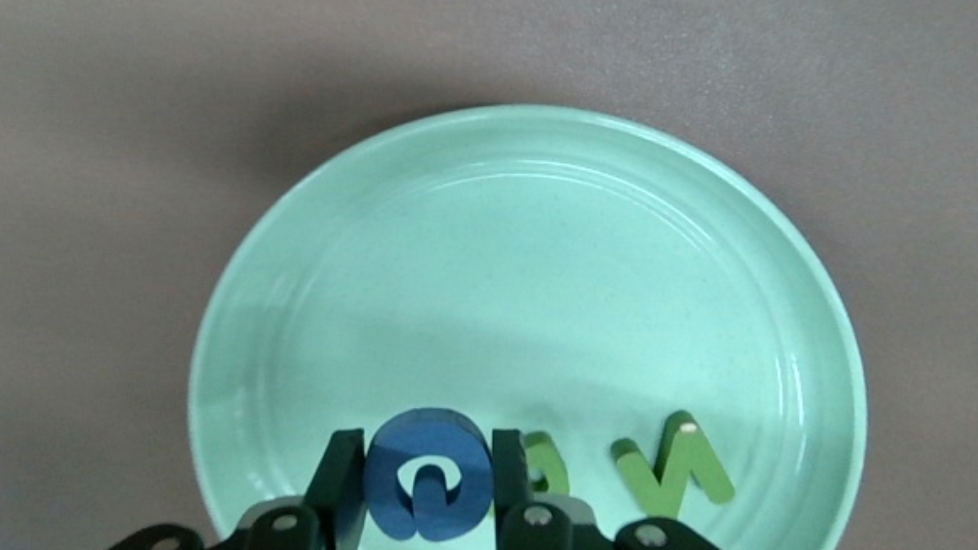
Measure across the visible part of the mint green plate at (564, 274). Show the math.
True size ≈ 18.4 cm
Edges: (211, 300), (860, 373)
Size in pixels = √((860 − 211)² + (373 − 300)²) = 653 px
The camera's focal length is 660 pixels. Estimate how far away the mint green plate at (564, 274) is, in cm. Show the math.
Distance = focal length × true size ÷ size in pixels = 660 × 18.4 ÷ 653 = 18.6 cm
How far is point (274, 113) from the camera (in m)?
0.201
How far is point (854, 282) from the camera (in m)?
0.198
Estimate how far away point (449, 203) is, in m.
0.198
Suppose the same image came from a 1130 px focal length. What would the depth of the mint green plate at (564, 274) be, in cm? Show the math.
Distance = focal length × true size ÷ size in pixels = 1130 × 18.4 ÷ 653 = 31.8 cm
